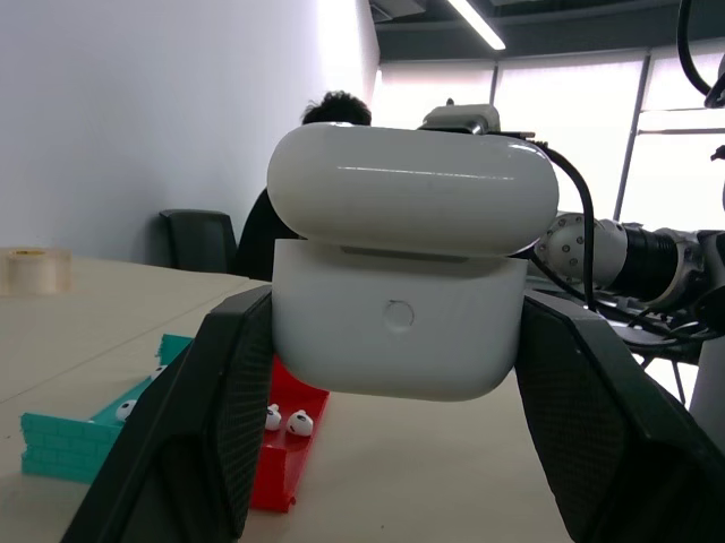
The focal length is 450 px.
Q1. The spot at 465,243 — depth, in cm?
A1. 7.9

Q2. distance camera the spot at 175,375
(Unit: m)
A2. 0.066

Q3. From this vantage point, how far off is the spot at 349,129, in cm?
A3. 7.9

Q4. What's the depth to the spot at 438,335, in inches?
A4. 3.4

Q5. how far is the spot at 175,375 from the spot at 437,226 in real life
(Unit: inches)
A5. 1.9

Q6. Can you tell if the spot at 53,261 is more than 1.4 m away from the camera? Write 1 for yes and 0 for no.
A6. 0

